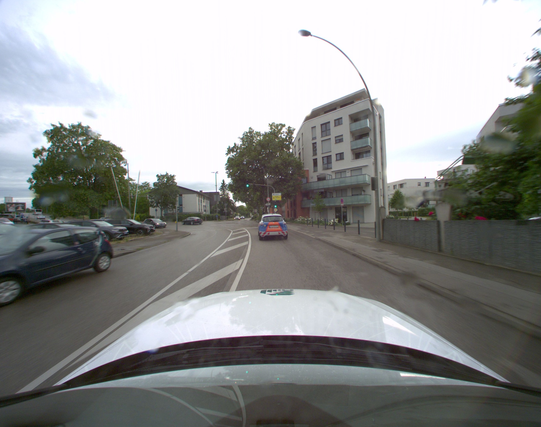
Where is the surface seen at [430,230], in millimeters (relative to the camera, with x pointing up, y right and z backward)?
(-629, 5411, -7010)

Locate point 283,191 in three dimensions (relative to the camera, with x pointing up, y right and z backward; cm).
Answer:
(312, 135, -3128)

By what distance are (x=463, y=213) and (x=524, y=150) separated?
2336 millimetres

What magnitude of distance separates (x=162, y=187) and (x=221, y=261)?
51.7m

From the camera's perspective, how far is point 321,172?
35.2 meters

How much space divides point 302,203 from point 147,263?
3073 centimetres

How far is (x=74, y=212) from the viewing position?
26064 millimetres

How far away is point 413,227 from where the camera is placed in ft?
25.6

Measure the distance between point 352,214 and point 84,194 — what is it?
3776cm

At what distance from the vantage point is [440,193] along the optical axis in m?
8.34

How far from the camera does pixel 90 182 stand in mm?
30871

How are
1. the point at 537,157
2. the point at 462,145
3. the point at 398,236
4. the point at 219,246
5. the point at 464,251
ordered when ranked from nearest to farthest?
the point at 537,157 < the point at 464,251 < the point at 462,145 < the point at 398,236 < the point at 219,246

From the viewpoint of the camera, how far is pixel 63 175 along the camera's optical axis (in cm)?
2808

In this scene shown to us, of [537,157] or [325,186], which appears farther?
[325,186]

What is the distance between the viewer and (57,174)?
26.7 metres

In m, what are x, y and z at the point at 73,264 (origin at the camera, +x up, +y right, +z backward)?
(-1.36, -5.29, -5.34)

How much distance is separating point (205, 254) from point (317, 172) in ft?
99.7

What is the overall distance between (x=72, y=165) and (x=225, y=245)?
3170 centimetres

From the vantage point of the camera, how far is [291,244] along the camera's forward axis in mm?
9913

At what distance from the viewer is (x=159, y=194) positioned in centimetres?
5051

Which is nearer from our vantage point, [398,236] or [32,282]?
[32,282]

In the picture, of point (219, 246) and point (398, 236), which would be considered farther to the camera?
point (219, 246)

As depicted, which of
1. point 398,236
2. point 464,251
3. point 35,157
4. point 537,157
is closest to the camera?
point 537,157
